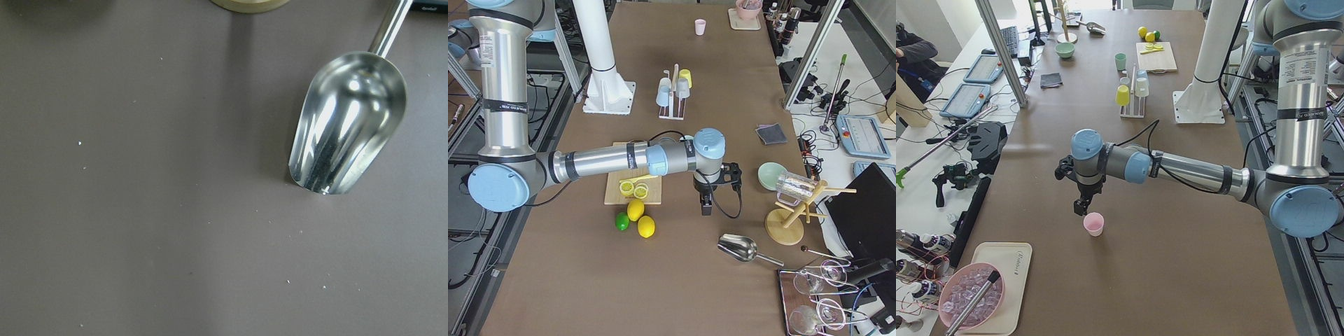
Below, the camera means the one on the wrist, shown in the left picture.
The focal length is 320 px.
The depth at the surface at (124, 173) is 35.8 cm.
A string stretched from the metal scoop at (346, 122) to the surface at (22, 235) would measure 36.9 cm.
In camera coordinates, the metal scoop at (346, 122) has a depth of 33.6 cm.
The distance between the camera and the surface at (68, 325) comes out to 34.9 cm.
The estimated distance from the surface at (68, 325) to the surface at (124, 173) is 17.5 cm.
